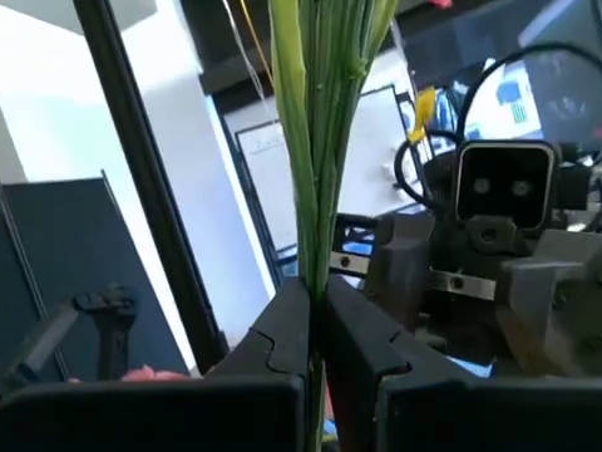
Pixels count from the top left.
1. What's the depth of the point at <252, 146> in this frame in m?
Its depth is about 2.98 metres.
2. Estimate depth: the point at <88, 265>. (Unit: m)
About 2.35 metres from the camera.
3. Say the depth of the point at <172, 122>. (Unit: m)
Approximately 3.44 metres.
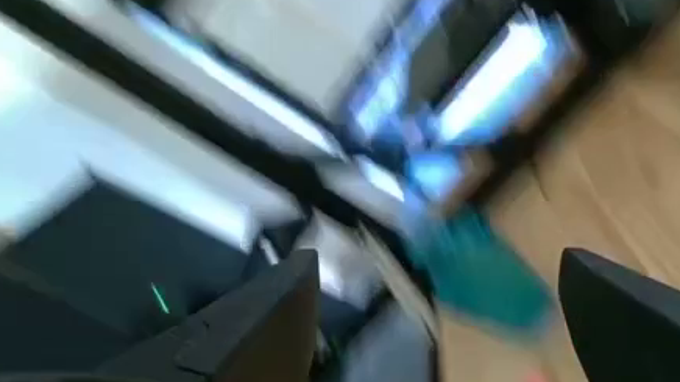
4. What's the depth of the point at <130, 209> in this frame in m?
Its depth is about 2.80 metres.
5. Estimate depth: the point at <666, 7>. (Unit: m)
About 0.49 metres from the camera.
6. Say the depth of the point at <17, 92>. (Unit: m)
Approximately 3.34 metres.
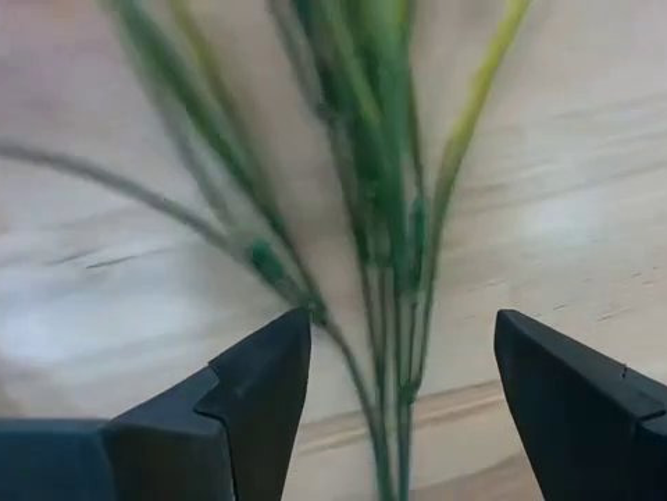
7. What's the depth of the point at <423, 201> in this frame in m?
Its depth is about 0.13 metres.
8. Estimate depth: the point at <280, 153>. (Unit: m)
About 0.13 metres from the camera.
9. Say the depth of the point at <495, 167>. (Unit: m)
Approximately 0.13 metres.
